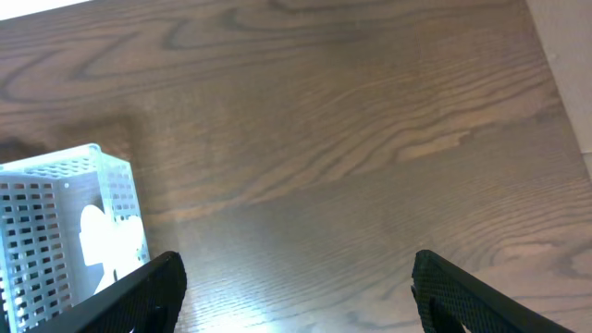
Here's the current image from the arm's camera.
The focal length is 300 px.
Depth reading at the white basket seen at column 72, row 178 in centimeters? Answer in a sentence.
The depth at the white basket is 41.1 centimetres.
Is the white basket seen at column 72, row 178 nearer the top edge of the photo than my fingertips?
Yes.
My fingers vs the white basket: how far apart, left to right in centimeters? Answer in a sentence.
To line the gripper up with the white basket, it needs to move 30.7 centimetres to the left.
